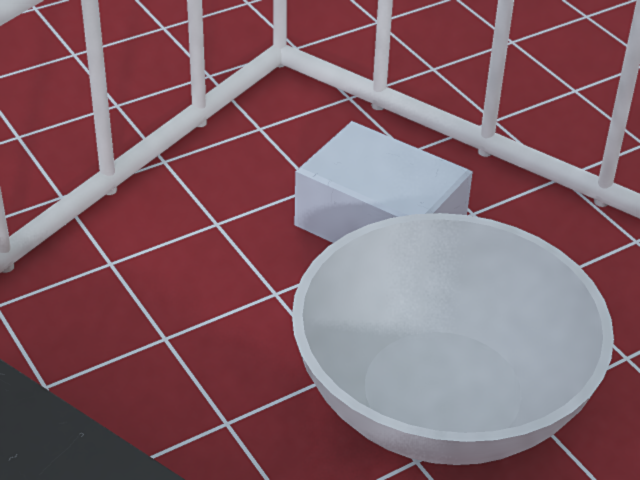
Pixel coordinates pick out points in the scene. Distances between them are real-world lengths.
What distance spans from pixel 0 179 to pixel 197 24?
0.295 feet

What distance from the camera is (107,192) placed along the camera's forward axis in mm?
461

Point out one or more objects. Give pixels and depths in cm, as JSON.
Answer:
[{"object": "block", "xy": [373, 183], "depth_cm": 43.3}]

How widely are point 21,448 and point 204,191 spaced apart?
0.164 m

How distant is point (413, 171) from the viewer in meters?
0.438

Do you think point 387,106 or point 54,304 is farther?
point 387,106

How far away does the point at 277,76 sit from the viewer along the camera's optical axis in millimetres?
524

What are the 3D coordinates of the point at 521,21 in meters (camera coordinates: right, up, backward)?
(0.086, 0.093, -0.559)

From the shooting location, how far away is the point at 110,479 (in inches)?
12.47

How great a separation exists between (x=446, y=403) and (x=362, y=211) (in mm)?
74

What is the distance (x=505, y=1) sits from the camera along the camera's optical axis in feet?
1.459

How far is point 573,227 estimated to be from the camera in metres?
0.460

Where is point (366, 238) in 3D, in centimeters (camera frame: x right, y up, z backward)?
(1.4, 0.0, -40.3)

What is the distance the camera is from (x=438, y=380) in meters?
0.398

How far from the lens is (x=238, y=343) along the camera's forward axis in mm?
414

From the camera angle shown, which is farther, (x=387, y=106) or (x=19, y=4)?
(x=387, y=106)

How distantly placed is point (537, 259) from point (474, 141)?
0.094m

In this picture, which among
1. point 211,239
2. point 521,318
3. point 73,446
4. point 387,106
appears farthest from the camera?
point 387,106
